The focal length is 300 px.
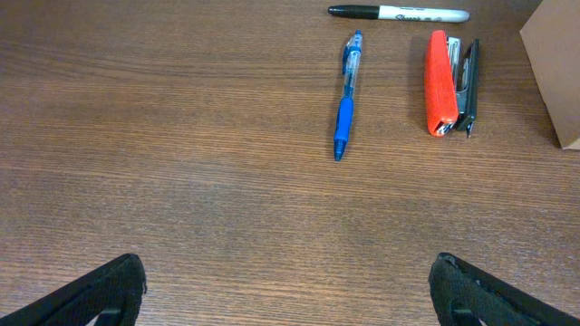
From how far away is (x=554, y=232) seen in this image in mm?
194

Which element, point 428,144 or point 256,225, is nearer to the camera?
point 256,225

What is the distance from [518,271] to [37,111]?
0.41m

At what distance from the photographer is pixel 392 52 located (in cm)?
27.8

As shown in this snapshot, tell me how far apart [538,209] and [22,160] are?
0.40 metres

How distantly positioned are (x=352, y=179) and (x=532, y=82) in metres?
0.19

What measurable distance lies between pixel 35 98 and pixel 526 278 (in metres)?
0.42

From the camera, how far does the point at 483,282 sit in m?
0.07

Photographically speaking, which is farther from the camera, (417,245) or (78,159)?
(78,159)

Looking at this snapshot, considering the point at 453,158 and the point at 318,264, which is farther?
the point at 453,158

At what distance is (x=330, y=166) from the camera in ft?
0.74

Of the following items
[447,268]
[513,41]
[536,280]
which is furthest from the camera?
[513,41]

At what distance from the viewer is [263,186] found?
221 mm

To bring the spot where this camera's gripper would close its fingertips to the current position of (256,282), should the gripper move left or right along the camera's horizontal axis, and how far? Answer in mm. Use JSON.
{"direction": "left", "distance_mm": 21}

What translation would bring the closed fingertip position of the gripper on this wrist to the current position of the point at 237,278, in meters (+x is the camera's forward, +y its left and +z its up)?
(0.097, 0.034, -0.042)

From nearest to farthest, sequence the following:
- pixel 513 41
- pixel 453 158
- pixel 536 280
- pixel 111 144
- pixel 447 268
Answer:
pixel 447 268 → pixel 536 280 → pixel 453 158 → pixel 111 144 → pixel 513 41

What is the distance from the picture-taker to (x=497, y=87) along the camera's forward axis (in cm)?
25.2

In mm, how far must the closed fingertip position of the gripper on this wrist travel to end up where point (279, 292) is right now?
104

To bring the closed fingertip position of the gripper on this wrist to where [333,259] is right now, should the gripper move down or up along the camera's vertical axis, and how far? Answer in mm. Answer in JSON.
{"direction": "down", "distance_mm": 30}

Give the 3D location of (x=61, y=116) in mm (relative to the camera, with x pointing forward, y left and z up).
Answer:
(264, 209, 43)

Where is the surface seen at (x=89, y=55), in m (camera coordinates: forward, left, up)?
(0.300, 0.207, 0.111)

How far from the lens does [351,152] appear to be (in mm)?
231

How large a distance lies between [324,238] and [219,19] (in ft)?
0.84

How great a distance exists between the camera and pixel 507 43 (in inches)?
10.82

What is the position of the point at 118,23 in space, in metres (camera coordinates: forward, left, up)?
(0.320, 0.190, 0.154)

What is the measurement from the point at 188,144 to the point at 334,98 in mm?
130

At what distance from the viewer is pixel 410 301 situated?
0.593 feet
